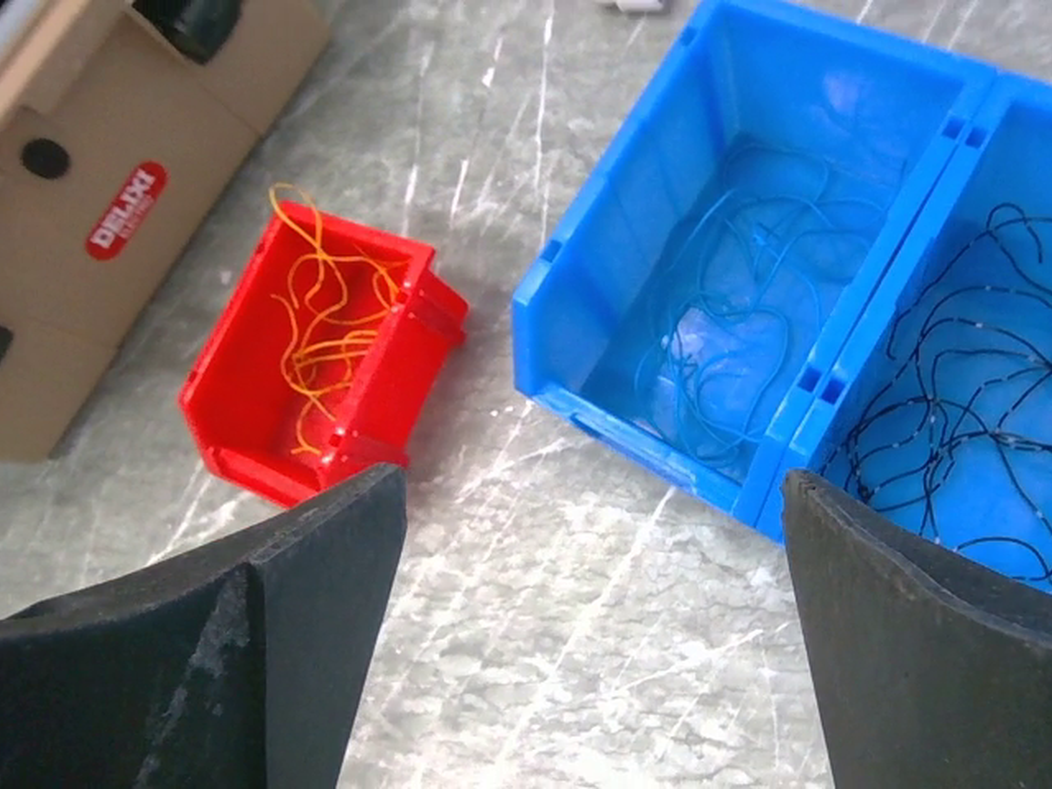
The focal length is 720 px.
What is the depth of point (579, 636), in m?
0.414
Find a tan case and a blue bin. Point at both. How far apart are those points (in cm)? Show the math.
Tan case: pixel (94, 89), depth ≈ 43.5 cm
Blue bin: pixel (704, 275), depth ≈ 45.0 cm
Gap across the image ≈ 39.4 cm
Depth gap = 45.0 - 43.5 = 1.5 cm
Total distance = √(gap across the image² + depth gap²) = √(39.4² + 1.5²) = 39.4 cm
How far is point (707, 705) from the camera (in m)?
0.388
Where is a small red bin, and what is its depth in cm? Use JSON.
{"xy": [239, 401], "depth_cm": 45.9}
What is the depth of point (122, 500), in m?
0.515
